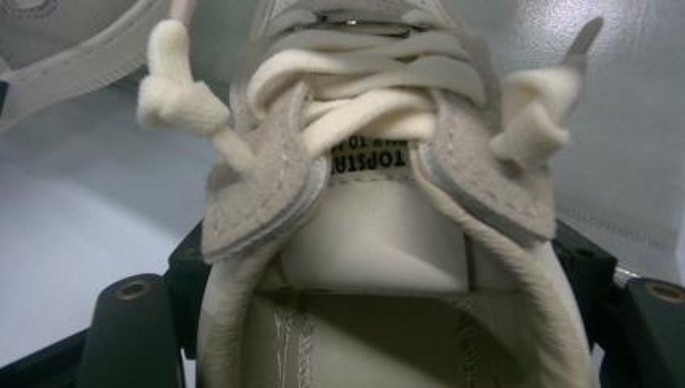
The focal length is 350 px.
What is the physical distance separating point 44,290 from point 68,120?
0.335ft

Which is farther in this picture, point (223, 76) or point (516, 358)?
point (223, 76)

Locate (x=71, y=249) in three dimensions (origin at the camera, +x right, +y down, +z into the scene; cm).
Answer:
(-13.3, 2.8, 17.2)

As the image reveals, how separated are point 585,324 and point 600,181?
118mm

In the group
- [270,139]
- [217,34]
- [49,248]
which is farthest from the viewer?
[217,34]

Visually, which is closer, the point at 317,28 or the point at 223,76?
the point at 317,28

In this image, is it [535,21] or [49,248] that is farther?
[535,21]

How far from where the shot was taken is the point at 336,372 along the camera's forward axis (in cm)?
7.4

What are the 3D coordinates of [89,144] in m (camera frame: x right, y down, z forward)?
(-0.144, -0.028, 0.199)

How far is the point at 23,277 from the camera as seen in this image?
16.9 centimetres

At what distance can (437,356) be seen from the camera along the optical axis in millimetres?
74

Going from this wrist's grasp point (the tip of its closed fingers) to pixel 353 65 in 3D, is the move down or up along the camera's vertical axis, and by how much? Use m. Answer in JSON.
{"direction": "up", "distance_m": 0.029}

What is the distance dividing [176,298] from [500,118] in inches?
2.73

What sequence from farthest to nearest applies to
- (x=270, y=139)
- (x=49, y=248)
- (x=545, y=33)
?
(x=545, y=33), (x=49, y=248), (x=270, y=139)

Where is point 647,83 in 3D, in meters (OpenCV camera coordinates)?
(0.157, -0.057, 0.180)

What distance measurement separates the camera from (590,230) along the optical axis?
152 mm

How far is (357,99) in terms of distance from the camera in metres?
0.061

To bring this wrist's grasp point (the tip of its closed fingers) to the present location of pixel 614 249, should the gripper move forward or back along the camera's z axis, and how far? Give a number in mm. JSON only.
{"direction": "forward", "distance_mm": 35}

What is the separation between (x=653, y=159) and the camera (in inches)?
6.40

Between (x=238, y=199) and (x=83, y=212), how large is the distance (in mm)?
169

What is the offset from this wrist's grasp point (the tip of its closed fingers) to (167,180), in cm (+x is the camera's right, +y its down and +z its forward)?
(-10.1, -1.4, 7.1)

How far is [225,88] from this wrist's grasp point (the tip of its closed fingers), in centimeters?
13.9

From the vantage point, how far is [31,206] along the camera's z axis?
0.608ft

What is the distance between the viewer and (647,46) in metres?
0.189

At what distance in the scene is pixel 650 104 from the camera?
0.573 ft

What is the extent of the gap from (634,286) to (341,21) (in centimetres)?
7.4

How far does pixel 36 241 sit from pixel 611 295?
234 millimetres
